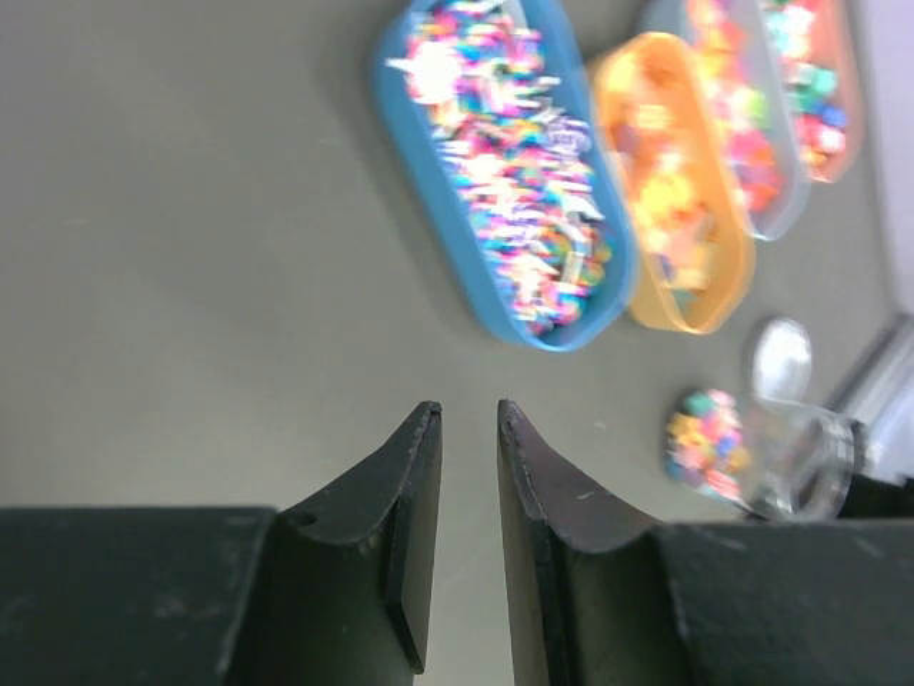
Q: sideways move needed to align with the blue oval tray at [429, 172]? Report lengths in inches.
A: left: 0.8
Q: How far is the fingertip position from the orange tray at [671, 193]? Report lengths in inches.
A: 12.1
Q: How far ahead of the fingertips is the blue oval tray at [429, 172], measured along the gripper's pointing direction? Report lengths in inches.
A: 6.1
